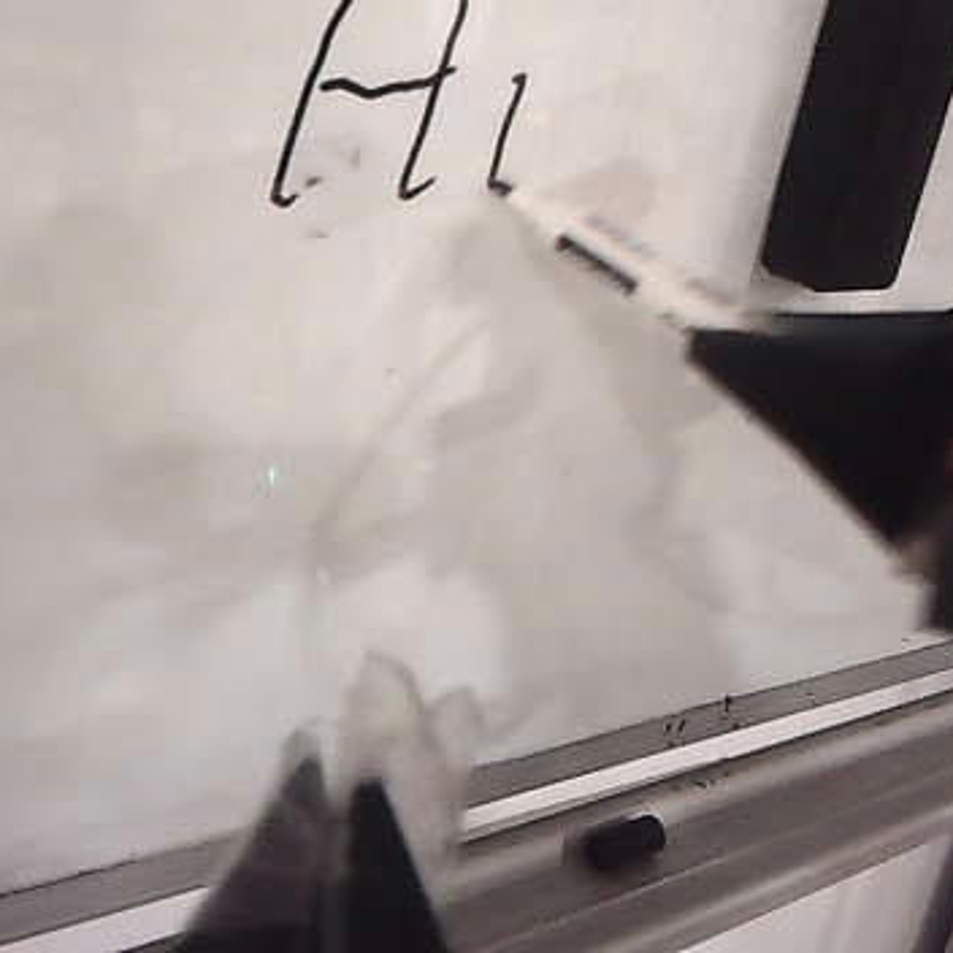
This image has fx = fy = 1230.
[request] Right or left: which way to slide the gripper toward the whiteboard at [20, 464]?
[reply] left
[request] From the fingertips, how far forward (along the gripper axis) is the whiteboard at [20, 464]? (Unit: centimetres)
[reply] 19.3
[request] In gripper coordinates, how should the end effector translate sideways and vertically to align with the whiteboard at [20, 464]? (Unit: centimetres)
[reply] 10.3 to the left, then 11.1 down
